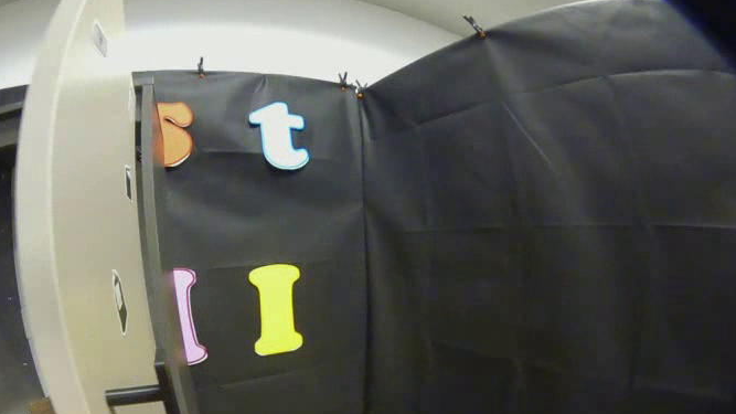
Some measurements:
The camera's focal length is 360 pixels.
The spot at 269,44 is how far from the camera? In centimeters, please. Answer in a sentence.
Along the camera's viewing axis, the spot at 269,44 is 113.3 centimeters out.
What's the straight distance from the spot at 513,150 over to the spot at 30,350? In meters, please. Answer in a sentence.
Taking depth into account, the spot at 513,150 and the spot at 30,350 are 1.202 meters apart.
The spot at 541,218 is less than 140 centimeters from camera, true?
yes
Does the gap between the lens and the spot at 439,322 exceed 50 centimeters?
yes
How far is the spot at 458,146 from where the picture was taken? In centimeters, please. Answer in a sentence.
From the viewpoint of this photo, the spot at 458,146 is 92.2 centimeters away.
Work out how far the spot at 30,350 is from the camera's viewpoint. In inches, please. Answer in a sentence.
The camera is separated from the spot at 30,350 by 18.1 inches.
